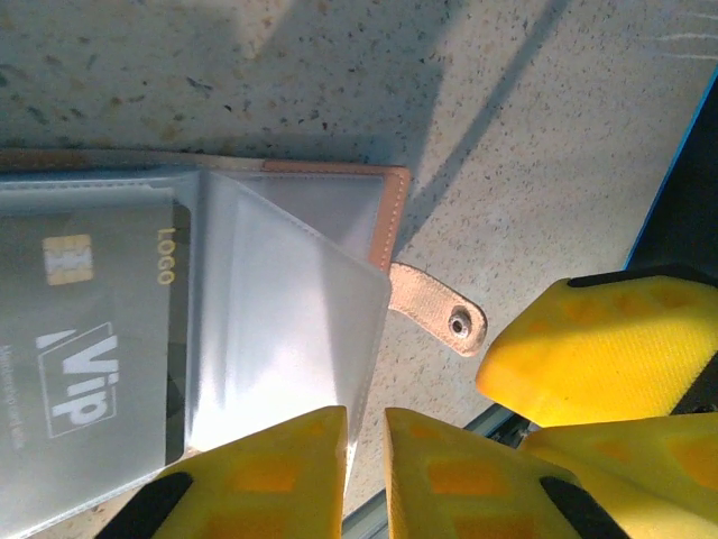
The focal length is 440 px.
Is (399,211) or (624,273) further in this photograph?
(399,211)

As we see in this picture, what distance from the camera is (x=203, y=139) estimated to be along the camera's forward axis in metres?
0.114

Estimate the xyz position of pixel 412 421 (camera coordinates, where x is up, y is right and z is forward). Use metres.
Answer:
(-0.028, 0.010, 0.081)

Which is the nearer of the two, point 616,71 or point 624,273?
point 624,273

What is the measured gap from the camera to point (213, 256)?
4.54 inches

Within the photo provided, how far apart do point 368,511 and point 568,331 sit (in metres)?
0.249

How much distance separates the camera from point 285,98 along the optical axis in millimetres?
125

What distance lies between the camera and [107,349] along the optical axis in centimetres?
10.6

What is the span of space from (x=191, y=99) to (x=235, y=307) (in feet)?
0.179

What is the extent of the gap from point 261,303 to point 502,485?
0.072 metres

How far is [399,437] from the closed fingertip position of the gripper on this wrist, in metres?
0.020

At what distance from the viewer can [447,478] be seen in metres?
0.071

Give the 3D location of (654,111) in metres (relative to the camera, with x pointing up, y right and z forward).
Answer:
(0.132, 0.248, 0.362)

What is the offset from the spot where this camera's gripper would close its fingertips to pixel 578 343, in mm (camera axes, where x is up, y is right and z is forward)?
(16, 51, 11)

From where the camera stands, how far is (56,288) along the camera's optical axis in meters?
0.092

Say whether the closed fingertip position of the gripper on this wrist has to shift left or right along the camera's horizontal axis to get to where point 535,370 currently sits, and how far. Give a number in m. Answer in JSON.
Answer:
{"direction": "right", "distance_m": 0.042}

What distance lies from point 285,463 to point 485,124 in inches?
6.94

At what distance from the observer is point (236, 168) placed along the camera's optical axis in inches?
4.59

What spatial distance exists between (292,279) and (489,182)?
15.5 cm

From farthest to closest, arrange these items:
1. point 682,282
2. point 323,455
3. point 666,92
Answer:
point 666,92
point 682,282
point 323,455

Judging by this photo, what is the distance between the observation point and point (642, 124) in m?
0.356

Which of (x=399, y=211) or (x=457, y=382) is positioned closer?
(x=399, y=211)

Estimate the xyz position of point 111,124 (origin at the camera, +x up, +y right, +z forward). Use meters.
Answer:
(0.033, -0.056, 0.098)

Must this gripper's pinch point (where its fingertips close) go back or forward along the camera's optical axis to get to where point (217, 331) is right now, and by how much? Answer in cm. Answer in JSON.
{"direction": "forward", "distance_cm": 3.2}

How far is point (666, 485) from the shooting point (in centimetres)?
6.9

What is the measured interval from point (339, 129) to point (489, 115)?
0.090m

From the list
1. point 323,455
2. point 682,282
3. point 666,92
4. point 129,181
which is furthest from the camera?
point 666,92
